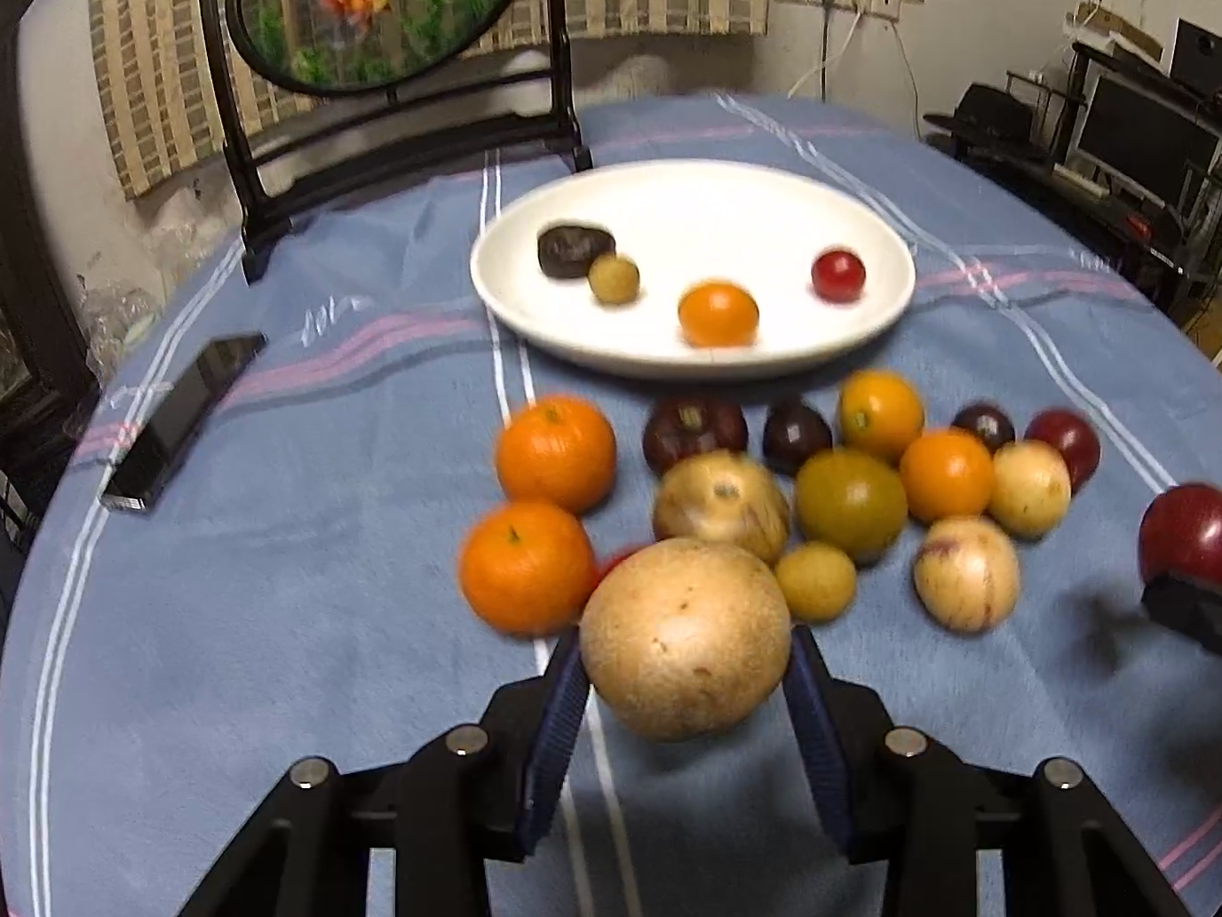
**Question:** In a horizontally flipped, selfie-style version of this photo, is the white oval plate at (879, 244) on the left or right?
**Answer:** left

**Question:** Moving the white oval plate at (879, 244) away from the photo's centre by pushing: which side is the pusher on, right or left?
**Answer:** left

